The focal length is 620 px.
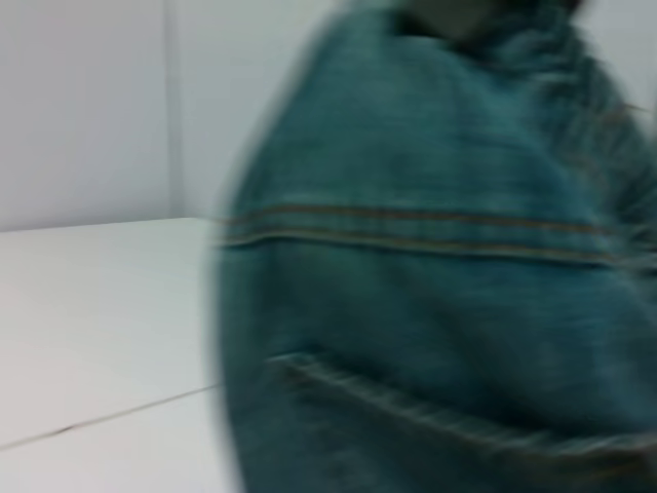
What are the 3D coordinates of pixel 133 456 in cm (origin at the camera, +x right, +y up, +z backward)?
(-11.4, -12.5, -38.1)

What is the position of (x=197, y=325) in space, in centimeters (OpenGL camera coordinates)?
(-12.1, -7.3, -60.8)

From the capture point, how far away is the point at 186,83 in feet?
3.405

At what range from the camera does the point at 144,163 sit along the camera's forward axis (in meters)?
1.094

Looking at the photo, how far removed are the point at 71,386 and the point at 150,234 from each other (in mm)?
548

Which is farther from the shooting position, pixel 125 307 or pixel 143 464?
pixel 125 307

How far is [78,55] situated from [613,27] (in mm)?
885

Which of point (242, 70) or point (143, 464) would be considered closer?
point (143, 464)

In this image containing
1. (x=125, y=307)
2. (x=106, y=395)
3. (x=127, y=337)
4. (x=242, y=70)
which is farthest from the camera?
(x=242, y=70)

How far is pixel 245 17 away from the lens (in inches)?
36.99

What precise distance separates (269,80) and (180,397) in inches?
23.74

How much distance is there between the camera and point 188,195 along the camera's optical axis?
1.101 metres

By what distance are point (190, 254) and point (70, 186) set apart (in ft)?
0.863

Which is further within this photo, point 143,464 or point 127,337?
point 127,337

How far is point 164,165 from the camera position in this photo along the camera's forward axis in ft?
3.692

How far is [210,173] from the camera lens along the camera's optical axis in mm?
1058

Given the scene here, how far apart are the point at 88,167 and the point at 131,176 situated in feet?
0.265

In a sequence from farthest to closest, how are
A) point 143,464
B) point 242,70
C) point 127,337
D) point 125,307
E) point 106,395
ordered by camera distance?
point 242,70
point 125,307
point 127,337
point 106,395
point 143,464

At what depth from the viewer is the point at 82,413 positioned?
0.429m

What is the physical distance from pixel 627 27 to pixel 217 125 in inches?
28.33

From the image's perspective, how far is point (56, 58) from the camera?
94.5cm

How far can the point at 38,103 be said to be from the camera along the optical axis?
93.7cm

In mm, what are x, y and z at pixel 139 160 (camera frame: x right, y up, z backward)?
(-316, 154, -1086)
